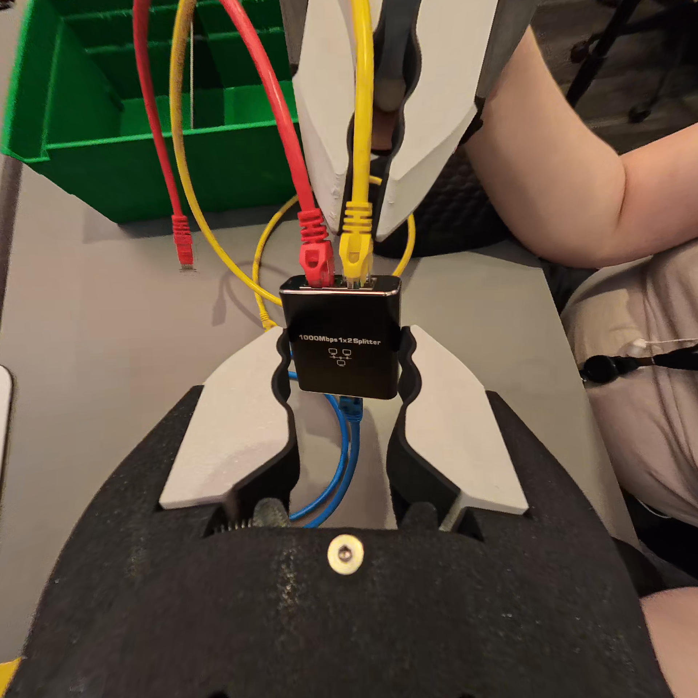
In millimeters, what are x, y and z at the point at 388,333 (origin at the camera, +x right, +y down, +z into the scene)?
(17, -6, 124)

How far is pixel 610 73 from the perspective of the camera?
134.2 cm

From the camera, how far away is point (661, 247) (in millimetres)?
288

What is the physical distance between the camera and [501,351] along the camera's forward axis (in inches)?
11.61

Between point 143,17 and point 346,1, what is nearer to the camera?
point 346,1

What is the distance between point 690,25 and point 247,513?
83.74 inches

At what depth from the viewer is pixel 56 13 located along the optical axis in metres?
0.300

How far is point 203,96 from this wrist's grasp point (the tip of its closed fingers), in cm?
41.8

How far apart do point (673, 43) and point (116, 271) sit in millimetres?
2468

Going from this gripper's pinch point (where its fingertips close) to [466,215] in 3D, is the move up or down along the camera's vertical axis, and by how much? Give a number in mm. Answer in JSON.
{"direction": "up", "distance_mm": 135}

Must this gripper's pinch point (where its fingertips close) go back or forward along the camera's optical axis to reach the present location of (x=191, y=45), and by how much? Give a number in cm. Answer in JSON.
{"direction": "forward", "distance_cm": 17.1}

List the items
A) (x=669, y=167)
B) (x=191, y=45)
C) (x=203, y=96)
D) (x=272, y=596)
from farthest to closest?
(x=203, y=96), (x=191, y=45), (x=669, y=167), (x=272, y=596)

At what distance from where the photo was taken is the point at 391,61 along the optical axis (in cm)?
13.2

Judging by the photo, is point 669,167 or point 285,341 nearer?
point 285,341

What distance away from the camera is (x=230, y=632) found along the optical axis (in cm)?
4.1

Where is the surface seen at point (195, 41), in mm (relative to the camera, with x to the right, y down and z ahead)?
(-174, -347, 331)

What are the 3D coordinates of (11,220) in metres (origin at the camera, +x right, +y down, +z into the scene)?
(-0.389, -0.148, 0.338)

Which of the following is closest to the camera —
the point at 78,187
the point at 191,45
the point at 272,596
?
the point at 272,596

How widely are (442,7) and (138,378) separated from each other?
34.1 cm

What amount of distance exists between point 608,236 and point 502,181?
0.127 meters

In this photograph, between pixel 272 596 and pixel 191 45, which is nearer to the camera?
pixel 272 596

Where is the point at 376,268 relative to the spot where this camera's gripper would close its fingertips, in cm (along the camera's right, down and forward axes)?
(3.1, -8.0, 17.6)

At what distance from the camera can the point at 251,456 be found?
0.069 meters

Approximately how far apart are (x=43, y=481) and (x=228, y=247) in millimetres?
282

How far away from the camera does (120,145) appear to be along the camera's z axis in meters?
0.238

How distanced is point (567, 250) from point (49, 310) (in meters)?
0.544

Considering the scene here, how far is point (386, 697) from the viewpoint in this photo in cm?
3.6
